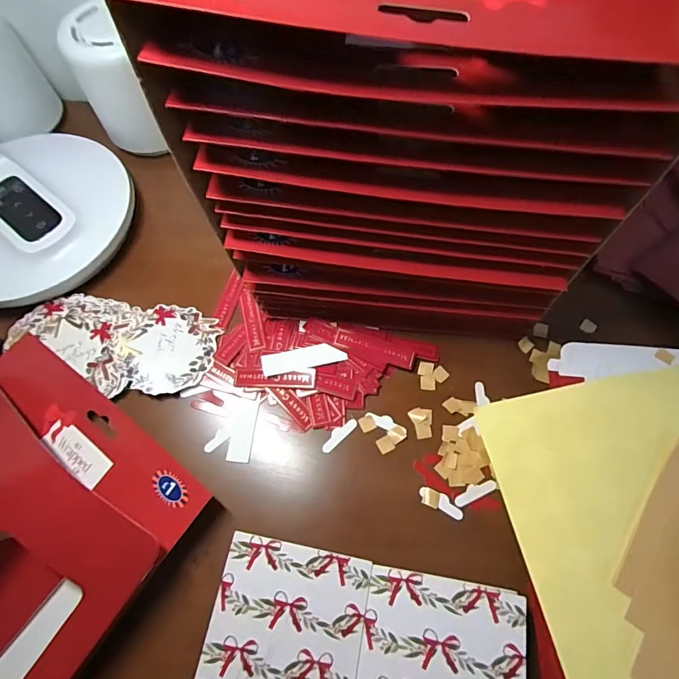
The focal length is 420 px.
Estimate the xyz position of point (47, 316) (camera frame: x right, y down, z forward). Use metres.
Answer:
(-0.218, -0.017, 0.311)

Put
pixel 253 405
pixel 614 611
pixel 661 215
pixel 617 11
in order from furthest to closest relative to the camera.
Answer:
pixel 661 215
pixel 253 405
pixel 614 611
pixel 617 11

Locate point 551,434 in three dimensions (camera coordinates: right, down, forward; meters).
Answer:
(0.127, 0.057, 0.249)

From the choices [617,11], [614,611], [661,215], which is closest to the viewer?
[617,11]

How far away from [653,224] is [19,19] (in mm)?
580

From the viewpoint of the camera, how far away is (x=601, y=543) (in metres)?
0.22

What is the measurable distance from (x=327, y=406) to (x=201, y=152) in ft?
0.57

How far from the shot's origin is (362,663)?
0.23 meters

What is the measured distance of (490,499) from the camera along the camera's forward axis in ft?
0.86

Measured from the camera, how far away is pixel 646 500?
23.1cm

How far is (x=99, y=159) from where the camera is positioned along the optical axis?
0.35 meters

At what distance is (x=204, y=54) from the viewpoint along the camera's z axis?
14.9cm

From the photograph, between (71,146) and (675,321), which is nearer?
(675,321)

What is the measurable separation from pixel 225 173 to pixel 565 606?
27.3cm

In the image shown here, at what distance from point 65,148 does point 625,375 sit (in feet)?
1.54

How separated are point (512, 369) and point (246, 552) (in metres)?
0.21

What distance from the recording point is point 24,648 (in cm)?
23.5

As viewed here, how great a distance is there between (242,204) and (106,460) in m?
0.18

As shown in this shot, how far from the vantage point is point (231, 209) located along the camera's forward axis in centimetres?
21.9

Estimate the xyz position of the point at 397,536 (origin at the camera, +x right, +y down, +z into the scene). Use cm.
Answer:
(3.6, 12.2, 26.0)

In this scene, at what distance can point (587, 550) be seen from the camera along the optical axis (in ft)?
0.73

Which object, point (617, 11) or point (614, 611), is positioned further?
point (614, 611)

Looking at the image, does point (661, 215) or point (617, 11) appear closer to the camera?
point (617, 11)
